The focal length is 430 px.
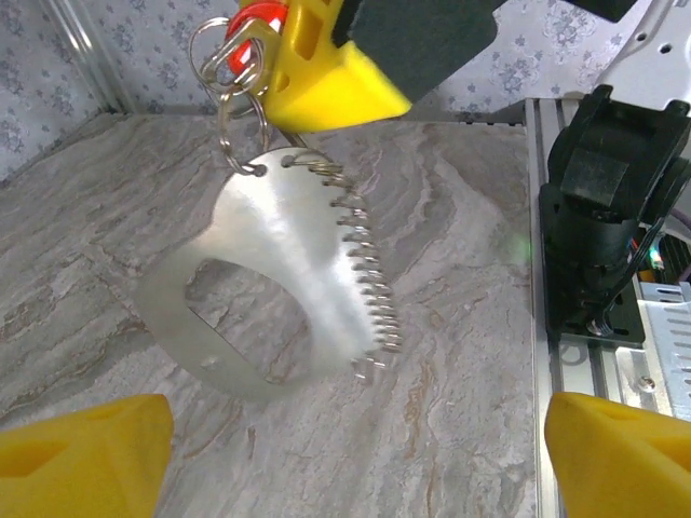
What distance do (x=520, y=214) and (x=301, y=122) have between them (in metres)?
0.38

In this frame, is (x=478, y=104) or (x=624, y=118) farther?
(x=478, y=104)

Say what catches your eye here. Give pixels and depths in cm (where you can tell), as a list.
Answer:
- metal rail (578, 370): 32.0 cm
- red key (267, 13)
- silvery keyring (308, 254)

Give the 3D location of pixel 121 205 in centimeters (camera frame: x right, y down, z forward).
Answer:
(-29.3, -6.9, 53.7)

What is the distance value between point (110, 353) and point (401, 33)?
1.260 feet

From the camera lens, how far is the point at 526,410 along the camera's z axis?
303 millimetres

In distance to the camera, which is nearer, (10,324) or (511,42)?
(10,324)

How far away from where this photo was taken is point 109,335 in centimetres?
39.2

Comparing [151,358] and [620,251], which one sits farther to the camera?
[151,358]

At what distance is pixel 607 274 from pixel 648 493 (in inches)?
13.54

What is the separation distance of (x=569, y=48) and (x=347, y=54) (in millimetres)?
592

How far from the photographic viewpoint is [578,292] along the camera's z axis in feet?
1.16

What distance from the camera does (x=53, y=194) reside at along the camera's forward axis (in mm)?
571

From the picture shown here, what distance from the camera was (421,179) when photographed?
0.51m

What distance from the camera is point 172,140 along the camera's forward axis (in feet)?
2.10

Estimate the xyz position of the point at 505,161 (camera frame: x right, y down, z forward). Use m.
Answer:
(0.189, -0.120, 0.514)

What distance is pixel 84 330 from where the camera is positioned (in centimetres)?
39.9

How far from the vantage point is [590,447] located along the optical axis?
0.08m
